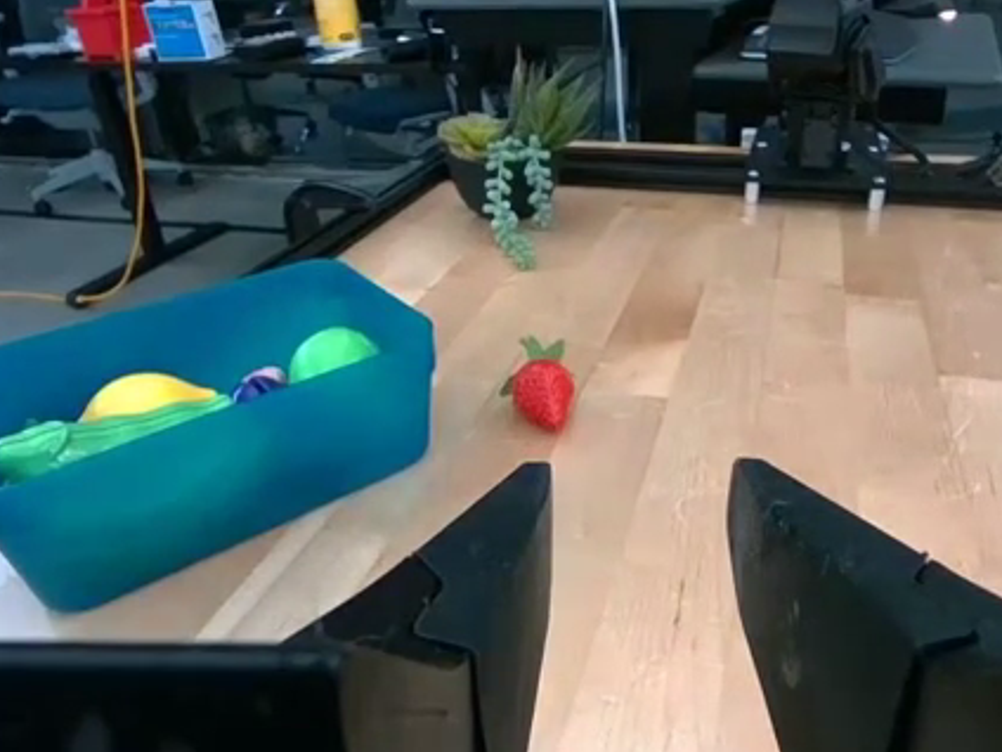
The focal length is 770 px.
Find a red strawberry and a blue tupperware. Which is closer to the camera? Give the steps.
Red strawberry: at (542, 386), depth ≈ 37.9 cm
Blue tupperware: at (100, 526), depth ≈ 27.8 cm
Compare the depths: 27.8 < 37.9
Answer: blue tupperware
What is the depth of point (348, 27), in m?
2.120
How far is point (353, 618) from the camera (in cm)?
6.3
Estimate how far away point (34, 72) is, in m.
2.567
